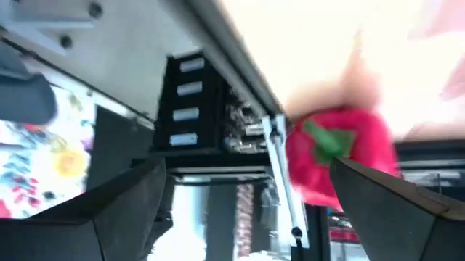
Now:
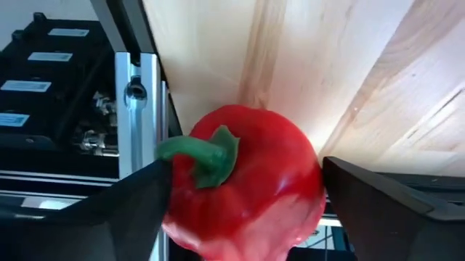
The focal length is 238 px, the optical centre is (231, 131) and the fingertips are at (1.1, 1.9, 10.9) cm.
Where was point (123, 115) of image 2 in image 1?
[272, 148]
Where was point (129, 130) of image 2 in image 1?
[276, 154]
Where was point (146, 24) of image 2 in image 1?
[272, 99]
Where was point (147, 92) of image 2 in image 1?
[281, 133]
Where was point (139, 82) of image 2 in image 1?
[276, 129]
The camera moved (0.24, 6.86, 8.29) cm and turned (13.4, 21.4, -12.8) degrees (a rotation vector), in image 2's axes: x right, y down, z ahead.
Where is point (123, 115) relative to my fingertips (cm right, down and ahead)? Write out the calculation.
Match in image 1: (272, 148)
Lens distortion: small
With the camera's turn undone = (272, 148) rotated by (-13.4, -21.4, 12.8) degrees = (170, 206)
Shift in y = 206 - 115 = 91 px
Pixels from centre = 206 - 131 = 75 px
Depth = (focal length * move down - pixels from centre * move ahead) / shift = (238 * 6.86 - 75 * 8.29) / 91 = (1632.68 - 621.75) / 91 = 1010.93 / 91 = 11.1 cm
Right of the camera = (x - centre x) * depth / focal length = (123 - 231) * 11.1 / 238 = -5.0 cm
Down from the camera = (y - centre y) * depth / focal length = (115 - 131) * 11.1 / 238 = -0.7 cm
From the fingertips = (right, down, depth) - fingertips = (-5.0, -0.7, 11.1) - (1.1, 1.9, 10.9) = (-6.1, -2.6, 0.2) cm
Between the fingers? no
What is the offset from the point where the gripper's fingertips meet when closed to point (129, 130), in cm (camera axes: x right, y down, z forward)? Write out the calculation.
Match in image 1: (276, 154)
Lens distortion: small
With the camera's turn undone = (276, 154) rotated by (-13.4, -21.4, 12.8) degrees = (173, 213)
Shift in y = 213 - 130 = 83 px
Pixels from centre = 213 - 131 = 82 px
Depth = (focal length * move down - pixels from centre * move ahead) / shift = (238 * 6.86 - 82 * 8.29) / 83 = (1632.68 - 679.78) / 83 = 952.9 / 83 = 11.5 cm
Right of the camera = (x - centre x) * depth / focal length = (129 - 231) * 11.5 / 238 = -4.9 cm
Down from the camera = (y - centre y) * depth / focal length = (130 - 131) * 11.5 / 238 = 0.0 cm
From the fingertips = (right, down, depth) - fingertips = (-4.9, 0.0, 11.5) - (1.1, 1.9, 10.9) = (-6.0, -1.9, 0.6) cm
Between the fingers? no
